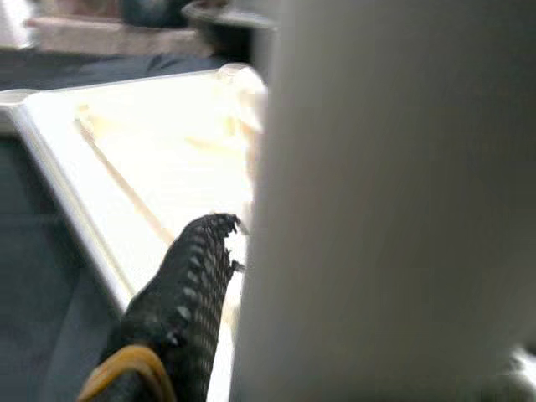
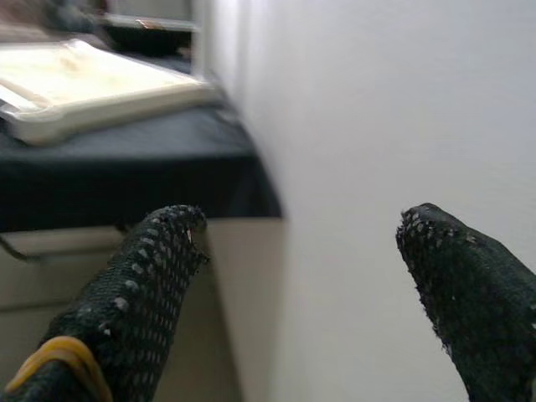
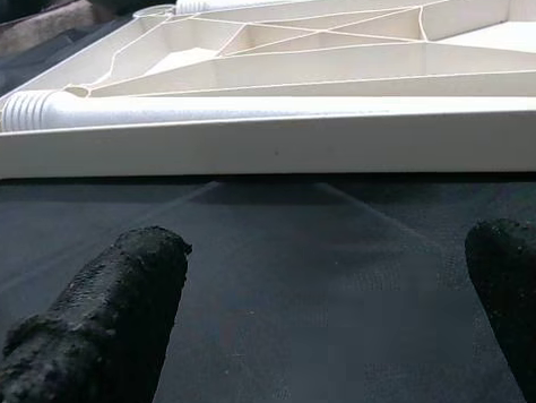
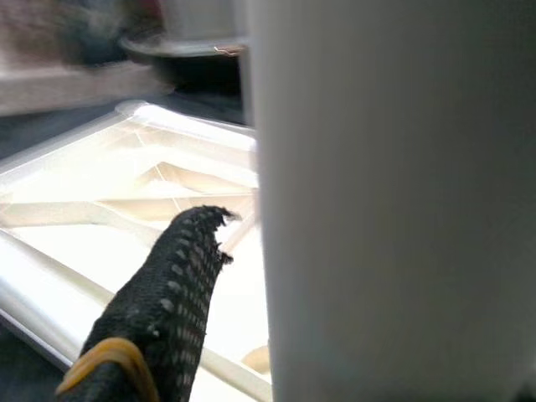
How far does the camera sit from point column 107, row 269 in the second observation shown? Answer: I'd say 67mm.
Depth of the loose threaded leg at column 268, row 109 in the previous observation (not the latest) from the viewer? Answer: It's 224mm away.
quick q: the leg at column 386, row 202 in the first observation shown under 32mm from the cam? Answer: No
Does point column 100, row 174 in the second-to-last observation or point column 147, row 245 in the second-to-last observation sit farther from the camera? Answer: Point column 100, row 174 in the second-to-last observation is further.
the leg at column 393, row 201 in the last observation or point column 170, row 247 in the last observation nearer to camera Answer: It looks like the leg at column 393, row 201 in the last observation is nearer.
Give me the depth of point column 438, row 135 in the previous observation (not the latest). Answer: Around 195mm.
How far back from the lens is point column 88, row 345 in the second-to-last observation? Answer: It's roughly 62mm from the lens.
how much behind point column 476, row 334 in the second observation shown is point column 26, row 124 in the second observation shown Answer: My estimate is 360mm.
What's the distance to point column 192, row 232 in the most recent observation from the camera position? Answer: Around 82mm.
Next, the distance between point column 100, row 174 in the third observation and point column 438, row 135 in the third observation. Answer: Roughly 181mm in a straight line.
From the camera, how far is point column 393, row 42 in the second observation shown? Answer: That's 297mm.
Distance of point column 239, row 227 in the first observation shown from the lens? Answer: About 104mm.
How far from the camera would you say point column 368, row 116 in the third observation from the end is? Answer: 331mm.
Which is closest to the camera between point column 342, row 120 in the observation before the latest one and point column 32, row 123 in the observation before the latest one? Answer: I'd say point column 342, row 120 in the observation before the latest one.
